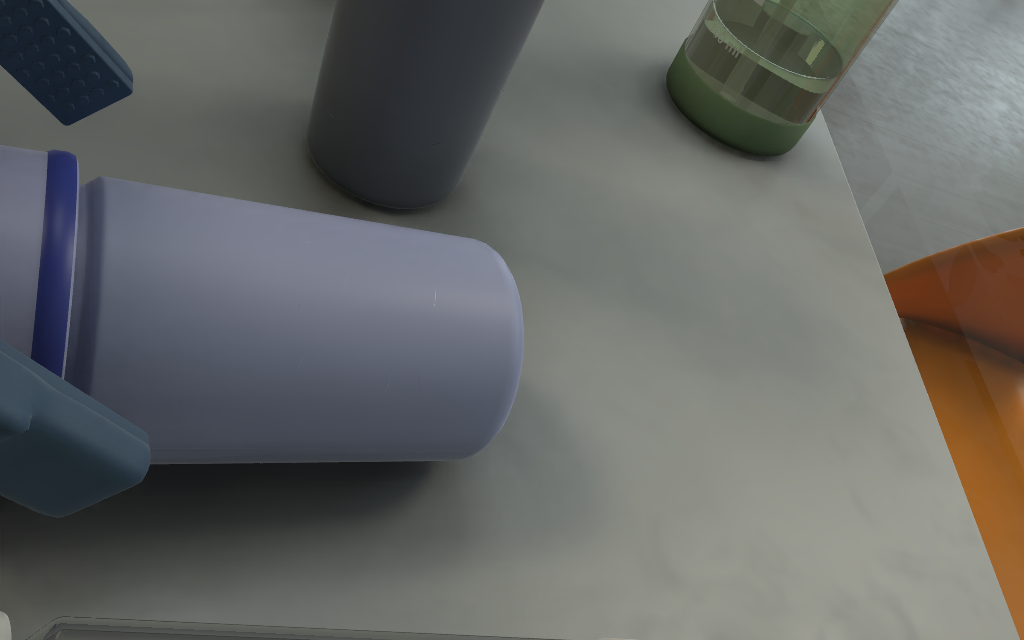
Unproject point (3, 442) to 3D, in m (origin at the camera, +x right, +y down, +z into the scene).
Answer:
(-0.078, 0.019, 0.144)

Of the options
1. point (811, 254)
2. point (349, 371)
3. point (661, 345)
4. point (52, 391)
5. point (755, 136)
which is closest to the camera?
point (52, 391)

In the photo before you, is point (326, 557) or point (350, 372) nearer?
point (350, 372)

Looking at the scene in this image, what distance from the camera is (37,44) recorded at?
0.213m

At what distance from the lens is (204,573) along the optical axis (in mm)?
226

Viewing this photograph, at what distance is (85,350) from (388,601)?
0.324 ft

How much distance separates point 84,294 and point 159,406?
28 millimetres

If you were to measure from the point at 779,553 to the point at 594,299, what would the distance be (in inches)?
4.33

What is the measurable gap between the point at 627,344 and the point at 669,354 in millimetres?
17

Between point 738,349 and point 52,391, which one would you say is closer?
point 52,391

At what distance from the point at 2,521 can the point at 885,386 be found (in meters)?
0.313

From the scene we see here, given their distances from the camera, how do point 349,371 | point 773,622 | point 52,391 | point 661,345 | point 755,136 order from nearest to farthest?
point 52,391 < point 349,371 < point 773,622 < point 661,345 < point 755,136

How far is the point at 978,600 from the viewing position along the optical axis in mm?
315

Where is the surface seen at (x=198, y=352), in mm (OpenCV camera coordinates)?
(-67, 7, 198)

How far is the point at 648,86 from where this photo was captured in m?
0.471

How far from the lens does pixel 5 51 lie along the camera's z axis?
0.213 m

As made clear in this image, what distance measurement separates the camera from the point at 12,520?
217 millimetres

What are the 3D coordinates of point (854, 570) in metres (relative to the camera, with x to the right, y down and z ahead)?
(0.111, 0.081, 0.303)

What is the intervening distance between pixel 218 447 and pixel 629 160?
258 mm

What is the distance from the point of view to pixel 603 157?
41.2 cm

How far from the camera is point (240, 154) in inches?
12.92

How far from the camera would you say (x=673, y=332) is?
350mm
